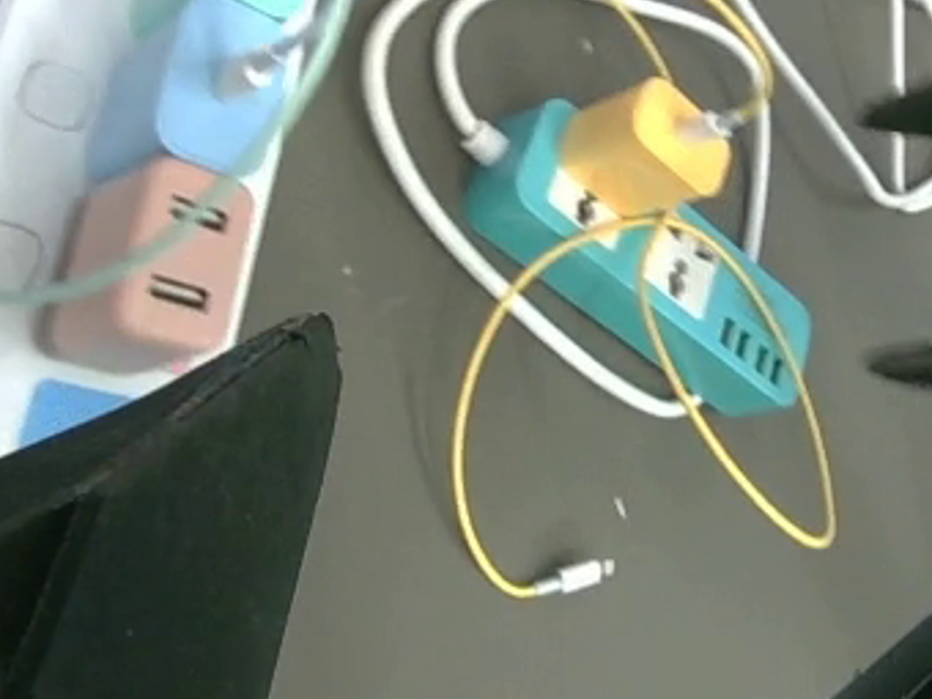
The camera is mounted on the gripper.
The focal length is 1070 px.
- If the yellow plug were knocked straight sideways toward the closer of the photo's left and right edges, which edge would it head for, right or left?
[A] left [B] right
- B
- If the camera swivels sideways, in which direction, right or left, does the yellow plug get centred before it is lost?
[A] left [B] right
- B
